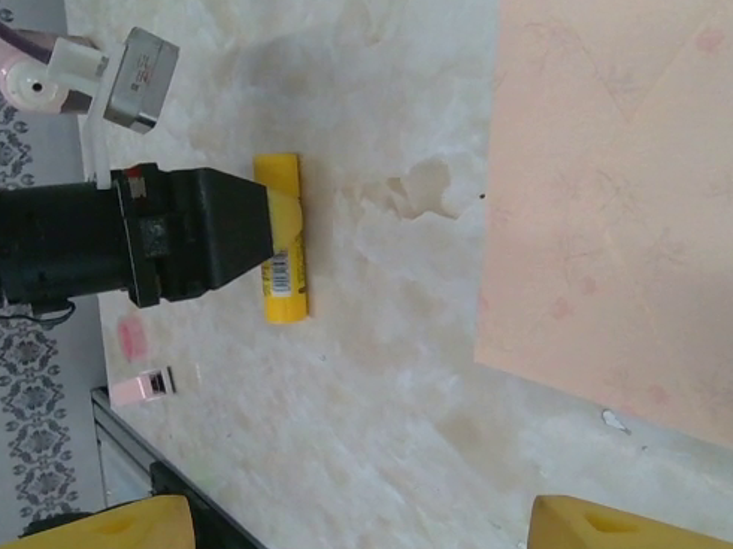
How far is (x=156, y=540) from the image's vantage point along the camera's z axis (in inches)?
2.98

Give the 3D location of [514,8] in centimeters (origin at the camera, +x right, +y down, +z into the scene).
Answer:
(5.6, -10.1, 22.7)

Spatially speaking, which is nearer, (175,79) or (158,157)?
(175,79)

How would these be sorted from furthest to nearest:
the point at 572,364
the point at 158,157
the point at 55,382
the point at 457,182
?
the point at 55,382
the point at 158,157
the point at 457,182
the point at 572,364

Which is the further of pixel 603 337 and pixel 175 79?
pixel 175 79

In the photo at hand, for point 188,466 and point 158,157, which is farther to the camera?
point 188,466

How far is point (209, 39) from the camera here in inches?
15.90

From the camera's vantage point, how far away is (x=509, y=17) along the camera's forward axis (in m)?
0.228

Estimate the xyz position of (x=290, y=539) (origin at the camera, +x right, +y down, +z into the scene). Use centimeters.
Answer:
(-5.5, 19.1, 41.2)

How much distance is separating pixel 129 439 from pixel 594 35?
0.641m

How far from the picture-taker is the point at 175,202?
0.286m

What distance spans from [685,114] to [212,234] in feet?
0.672

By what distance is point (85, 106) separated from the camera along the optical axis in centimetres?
56.2

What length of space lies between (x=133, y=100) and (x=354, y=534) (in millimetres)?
273

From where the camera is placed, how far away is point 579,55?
20.8cm

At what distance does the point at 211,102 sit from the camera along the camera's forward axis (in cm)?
41.2

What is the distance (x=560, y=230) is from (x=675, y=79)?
0.062m

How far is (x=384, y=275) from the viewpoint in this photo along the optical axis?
11.87 inches

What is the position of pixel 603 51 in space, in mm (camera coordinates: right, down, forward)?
(80, -75, 202)

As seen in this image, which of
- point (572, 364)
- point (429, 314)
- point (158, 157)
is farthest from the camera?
point (158, 157)

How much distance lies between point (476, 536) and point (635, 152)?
187 millimetres

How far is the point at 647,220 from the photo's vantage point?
197mm
